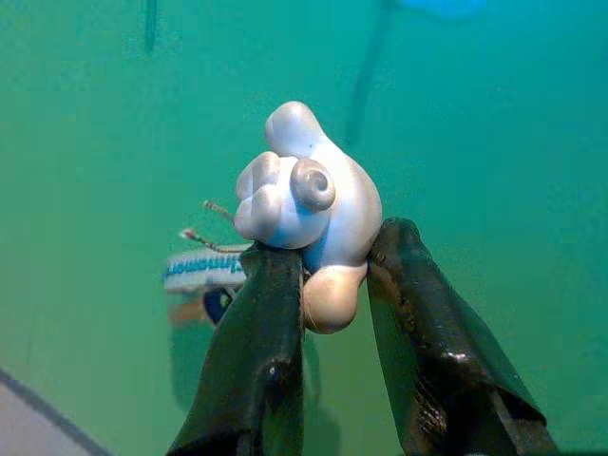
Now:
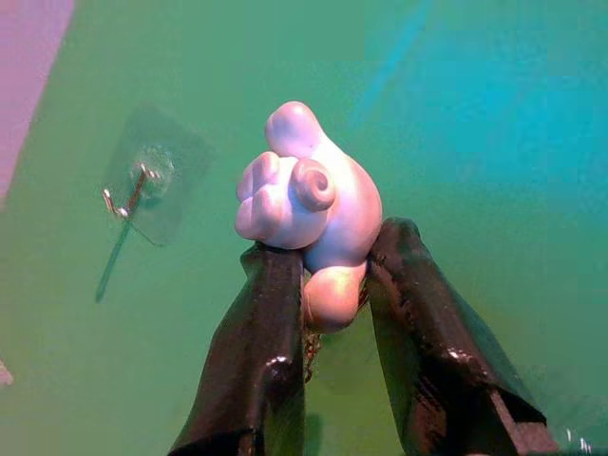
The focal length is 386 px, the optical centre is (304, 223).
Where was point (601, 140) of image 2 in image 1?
out of view
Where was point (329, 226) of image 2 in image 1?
moved
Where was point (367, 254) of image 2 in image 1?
moved
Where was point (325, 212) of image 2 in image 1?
moved
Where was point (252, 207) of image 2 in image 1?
moved
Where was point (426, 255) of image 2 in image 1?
on the gripper
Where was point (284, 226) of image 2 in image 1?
moved
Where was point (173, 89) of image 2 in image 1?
out of view
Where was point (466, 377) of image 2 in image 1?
on the gripper
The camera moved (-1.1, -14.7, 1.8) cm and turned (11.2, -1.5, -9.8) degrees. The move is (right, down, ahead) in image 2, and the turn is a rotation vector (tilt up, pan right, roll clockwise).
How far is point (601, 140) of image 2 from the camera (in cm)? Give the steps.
Match in image 1: out of view, so can't triangulate
Depth by eye ≈ 10.0 cm
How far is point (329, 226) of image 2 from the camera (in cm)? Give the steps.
Match in image 1: it moved, so can't triangulate
Depth by eye ≈ 8.6 cm
